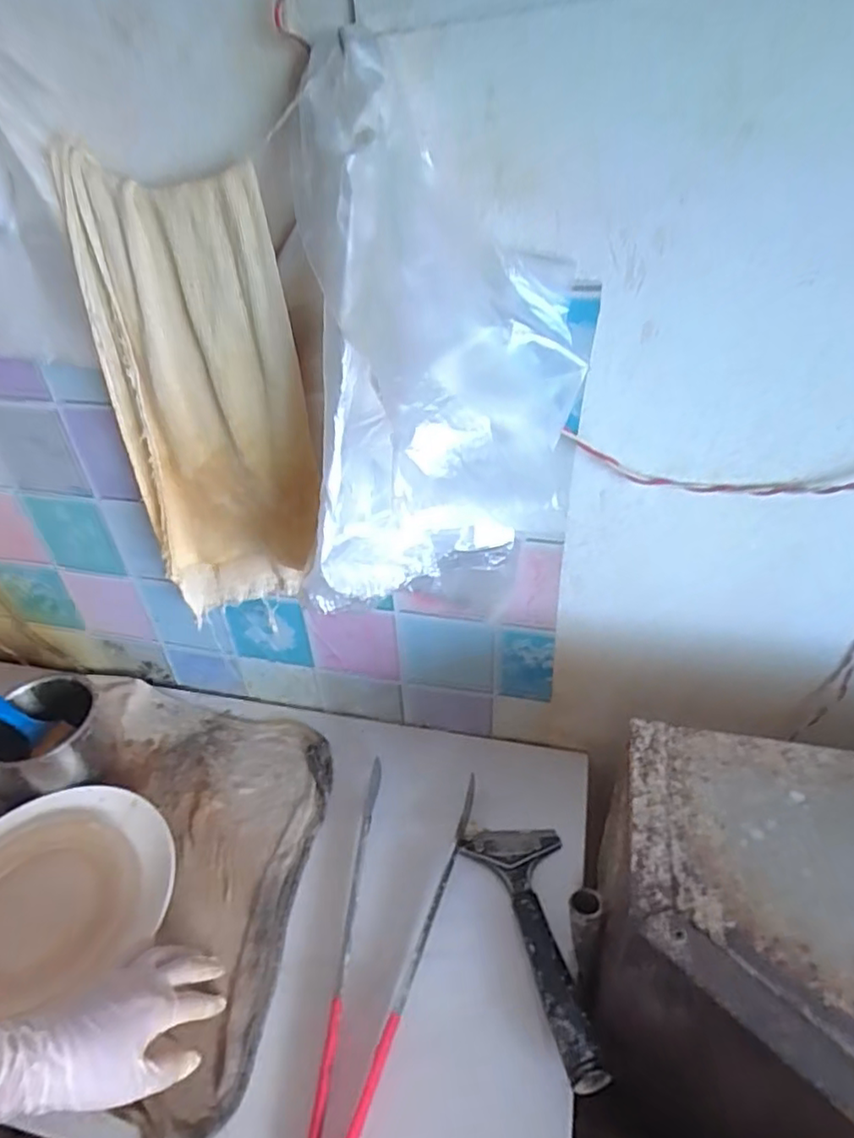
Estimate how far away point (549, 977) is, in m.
0.495
